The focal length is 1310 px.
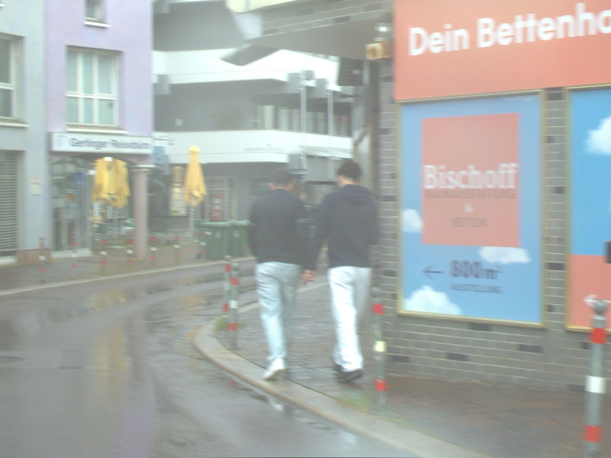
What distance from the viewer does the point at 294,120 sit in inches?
2423

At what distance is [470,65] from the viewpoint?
35.1 feet

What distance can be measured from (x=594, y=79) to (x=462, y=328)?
2378 millimetres

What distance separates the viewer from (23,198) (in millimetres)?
32650

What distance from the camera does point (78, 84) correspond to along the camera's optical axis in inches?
1361

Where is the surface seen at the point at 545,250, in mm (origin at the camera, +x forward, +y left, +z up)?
(10189, -1868, -170)

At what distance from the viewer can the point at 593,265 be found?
9835 millimetres

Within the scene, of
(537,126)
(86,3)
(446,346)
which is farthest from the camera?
(86,3)

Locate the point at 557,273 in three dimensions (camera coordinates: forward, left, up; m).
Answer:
(10.07, -1.94, -0.34)

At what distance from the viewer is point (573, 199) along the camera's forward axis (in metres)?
9.94

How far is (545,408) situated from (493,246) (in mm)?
1387

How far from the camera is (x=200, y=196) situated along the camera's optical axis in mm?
48701

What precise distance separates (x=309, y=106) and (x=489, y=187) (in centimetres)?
5270

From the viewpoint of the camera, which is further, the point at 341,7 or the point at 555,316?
the point at 341,7

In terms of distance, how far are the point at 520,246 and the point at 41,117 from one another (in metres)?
24.2

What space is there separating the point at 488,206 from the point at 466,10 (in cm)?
160

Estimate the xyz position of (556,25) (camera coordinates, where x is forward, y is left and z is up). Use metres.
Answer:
(10.03, -1.92, 1.55)

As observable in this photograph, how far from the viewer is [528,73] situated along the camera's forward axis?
10.2 metres

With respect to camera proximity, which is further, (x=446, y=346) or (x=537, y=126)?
(x=446, y=346)

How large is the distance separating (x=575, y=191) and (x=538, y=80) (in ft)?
3.00

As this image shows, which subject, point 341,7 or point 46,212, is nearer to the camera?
point 341,7

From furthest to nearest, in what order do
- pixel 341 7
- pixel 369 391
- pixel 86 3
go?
pixel 86 3, pixel 341 7, pixel 369 391

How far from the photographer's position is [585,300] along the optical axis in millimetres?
9874
